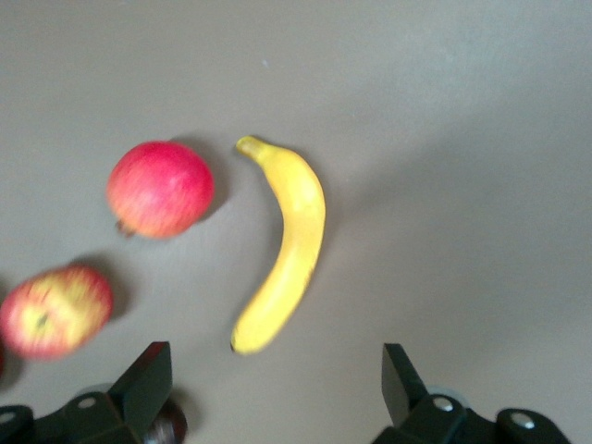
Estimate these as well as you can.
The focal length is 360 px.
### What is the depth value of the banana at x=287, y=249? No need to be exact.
30 centimeters

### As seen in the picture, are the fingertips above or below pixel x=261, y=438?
Above

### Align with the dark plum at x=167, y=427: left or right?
Left

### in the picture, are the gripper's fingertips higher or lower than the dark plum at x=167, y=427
Higher

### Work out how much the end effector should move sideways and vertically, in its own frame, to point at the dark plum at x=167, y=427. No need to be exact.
11 centimeters to the left and 13 centimeters down

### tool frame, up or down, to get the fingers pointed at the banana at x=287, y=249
Up

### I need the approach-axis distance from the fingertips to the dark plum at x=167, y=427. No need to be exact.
14 centimeters

